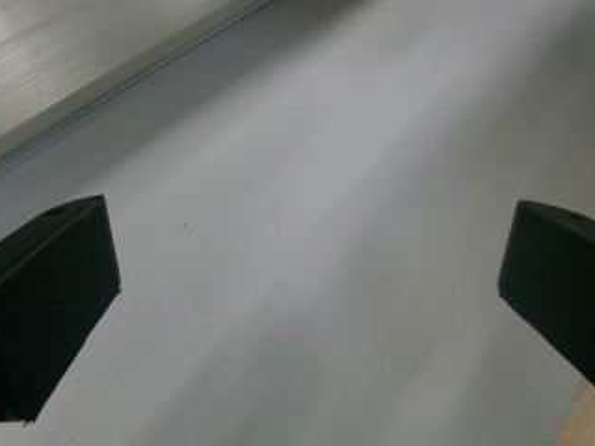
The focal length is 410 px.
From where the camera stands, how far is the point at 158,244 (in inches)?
6.45

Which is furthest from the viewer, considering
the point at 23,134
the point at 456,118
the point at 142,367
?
the point at 456,118

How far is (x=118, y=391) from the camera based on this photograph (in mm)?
132

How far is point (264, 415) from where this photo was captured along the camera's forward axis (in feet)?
0.426

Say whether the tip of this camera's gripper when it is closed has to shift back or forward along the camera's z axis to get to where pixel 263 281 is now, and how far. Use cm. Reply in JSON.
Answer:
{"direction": "forward", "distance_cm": 4.4}

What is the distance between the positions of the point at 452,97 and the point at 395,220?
0.293ft

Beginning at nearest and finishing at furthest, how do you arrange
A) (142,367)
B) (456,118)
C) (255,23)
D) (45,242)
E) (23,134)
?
(45,242)
(142,367)
(23,134)
(456,118)
(255,23)

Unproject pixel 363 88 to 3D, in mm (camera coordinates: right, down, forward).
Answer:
(36, -73, 220)

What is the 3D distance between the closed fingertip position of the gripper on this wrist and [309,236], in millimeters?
56

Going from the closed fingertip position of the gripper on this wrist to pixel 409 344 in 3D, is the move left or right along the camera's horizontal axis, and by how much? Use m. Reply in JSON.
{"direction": "right", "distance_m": 0.034}

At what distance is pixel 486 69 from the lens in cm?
23.1

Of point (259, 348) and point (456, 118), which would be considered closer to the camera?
point (259, 348)

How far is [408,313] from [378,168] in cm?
7.1

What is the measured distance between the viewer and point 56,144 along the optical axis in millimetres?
193

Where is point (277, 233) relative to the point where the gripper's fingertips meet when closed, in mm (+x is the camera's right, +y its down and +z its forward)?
(-13, 2, 57)

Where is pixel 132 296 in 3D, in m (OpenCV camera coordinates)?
(-0.063, 0.028, 0.151)

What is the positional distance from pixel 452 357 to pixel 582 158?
125 millimetres

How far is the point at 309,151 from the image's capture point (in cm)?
19.4

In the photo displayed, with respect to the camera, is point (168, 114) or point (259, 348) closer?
point (259, 348)

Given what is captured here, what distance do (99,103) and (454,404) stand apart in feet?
0.691

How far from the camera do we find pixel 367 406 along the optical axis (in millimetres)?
132

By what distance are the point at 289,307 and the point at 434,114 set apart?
0.129 metres

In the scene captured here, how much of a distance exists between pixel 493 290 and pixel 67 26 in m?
0.255

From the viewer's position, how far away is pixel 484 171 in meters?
0.190

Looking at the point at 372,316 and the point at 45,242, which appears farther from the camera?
the point at 372,316

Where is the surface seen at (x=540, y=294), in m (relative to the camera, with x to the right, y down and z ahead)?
(0.048, 0.014, 0.082)

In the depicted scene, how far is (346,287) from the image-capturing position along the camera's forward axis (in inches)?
6.12
